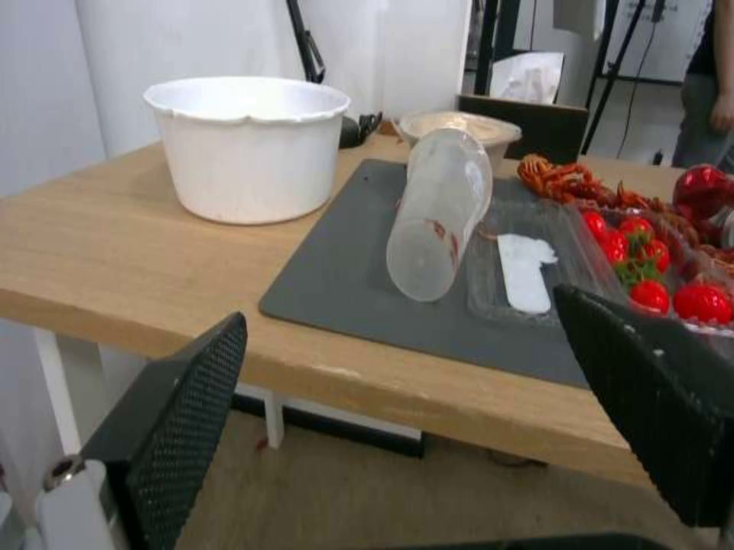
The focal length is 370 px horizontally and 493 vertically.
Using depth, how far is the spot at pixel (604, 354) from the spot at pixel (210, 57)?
98.1 cm

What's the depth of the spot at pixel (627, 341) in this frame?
8.6 cm

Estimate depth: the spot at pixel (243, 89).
52.9 cm

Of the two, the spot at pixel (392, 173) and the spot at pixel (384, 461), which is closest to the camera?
the spot at pixel (392, 173)

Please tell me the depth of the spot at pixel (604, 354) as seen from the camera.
9.4 cm

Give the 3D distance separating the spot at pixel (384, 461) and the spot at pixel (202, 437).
113.1 cm

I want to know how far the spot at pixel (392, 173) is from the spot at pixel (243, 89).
23.4 cm

